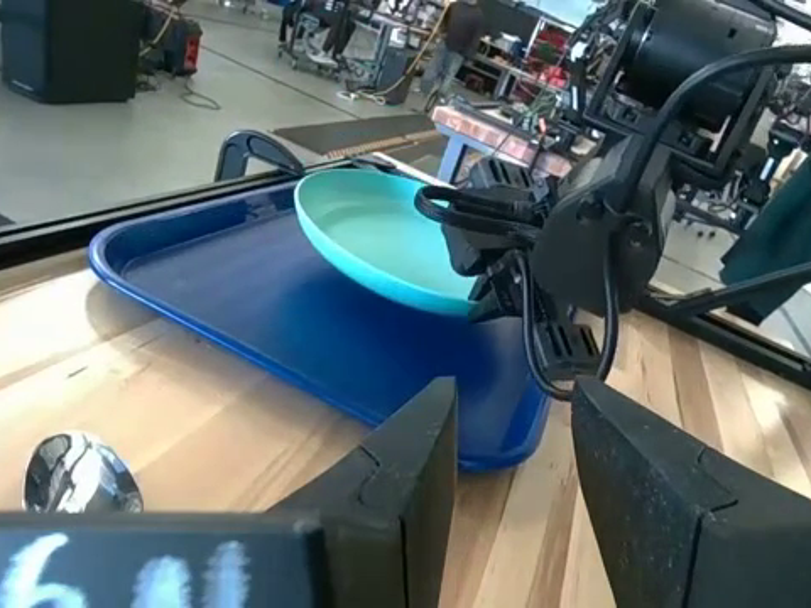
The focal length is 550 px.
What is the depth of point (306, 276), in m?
0.50
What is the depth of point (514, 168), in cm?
42.8
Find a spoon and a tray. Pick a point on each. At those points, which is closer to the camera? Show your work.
Spoon: at (80, 478), depth: about 24.0 cm
Tray: at (215, 260), depth: about 46.2 cm
Comparison: 24.0 < 46.2
Closer: spoon
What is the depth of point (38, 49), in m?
2.73
